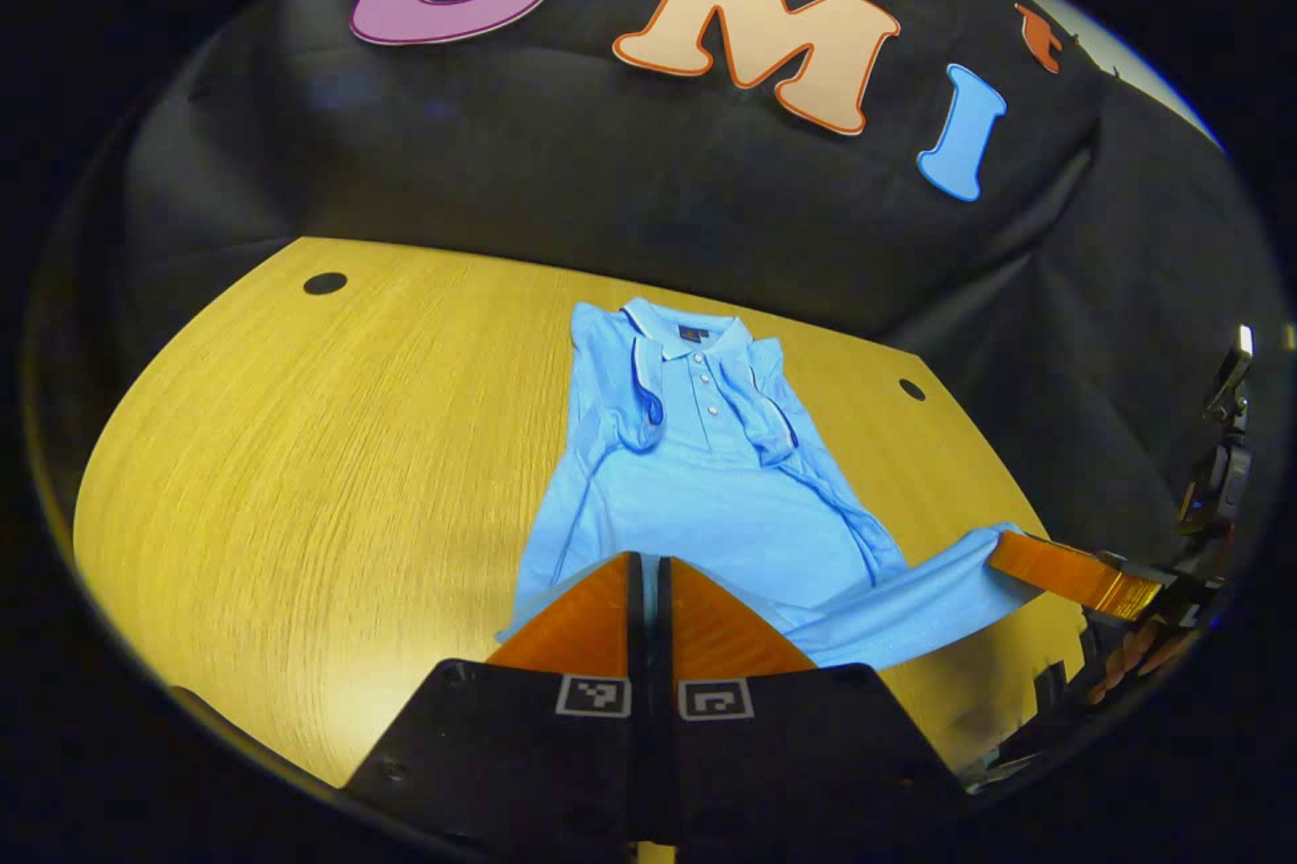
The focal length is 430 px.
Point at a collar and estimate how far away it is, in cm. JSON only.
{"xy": [655, 319], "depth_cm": 46.4}
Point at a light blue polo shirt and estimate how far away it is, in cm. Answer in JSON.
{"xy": [696, 479], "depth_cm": 30.3}
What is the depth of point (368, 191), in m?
0.383
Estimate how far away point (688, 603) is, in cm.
10.8
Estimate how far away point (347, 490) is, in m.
0.210
